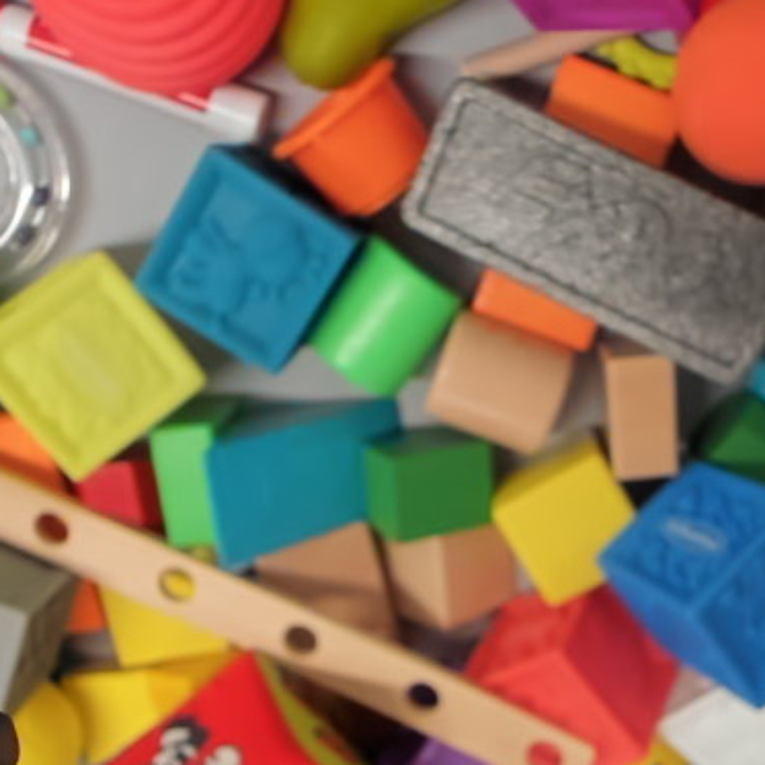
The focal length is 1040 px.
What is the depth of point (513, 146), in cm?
34.2
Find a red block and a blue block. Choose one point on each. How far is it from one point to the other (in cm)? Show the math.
Red block: pixel (575, 663), depth ≈ 37.3 cm
Blue block: pixel (720, 567), depth ≈ 34.1 cm
Offset in the image plane ≈ 5.8 cm
Depth offset = 37.3 − 34.1 = 3.2 cm
Total distance = √(offset in the image plane² + depth offset²) = √(5.8² + 3.2²) = 6.6 cm
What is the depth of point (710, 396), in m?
0.412
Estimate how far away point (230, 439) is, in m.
0.371
